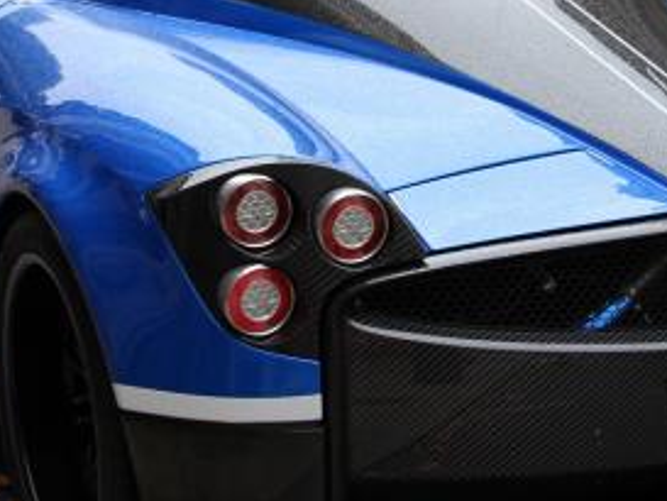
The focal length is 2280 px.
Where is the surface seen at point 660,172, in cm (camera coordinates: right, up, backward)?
(54, 13, -373)

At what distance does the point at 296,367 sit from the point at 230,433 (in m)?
0.15

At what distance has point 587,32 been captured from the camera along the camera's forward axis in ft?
13.7

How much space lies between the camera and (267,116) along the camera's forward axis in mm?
3756

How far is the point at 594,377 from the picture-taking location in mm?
3488

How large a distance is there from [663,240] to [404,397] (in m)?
0.49

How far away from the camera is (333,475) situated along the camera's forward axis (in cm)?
348

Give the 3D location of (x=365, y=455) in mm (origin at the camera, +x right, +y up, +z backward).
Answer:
(49, -312, -3481)

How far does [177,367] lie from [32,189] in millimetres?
548

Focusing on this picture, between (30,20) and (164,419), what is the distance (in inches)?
48.2

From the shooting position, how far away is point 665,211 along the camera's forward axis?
3.60m

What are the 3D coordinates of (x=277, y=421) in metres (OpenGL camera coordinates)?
(-0.08, -0.26, -3.45)

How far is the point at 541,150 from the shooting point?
148 inches

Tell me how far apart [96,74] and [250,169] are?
2.22 feet

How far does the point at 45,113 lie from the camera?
159 inches

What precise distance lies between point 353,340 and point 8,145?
0.98 meters

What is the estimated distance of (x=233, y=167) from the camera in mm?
3487

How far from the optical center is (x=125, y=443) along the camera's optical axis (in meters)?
3.65
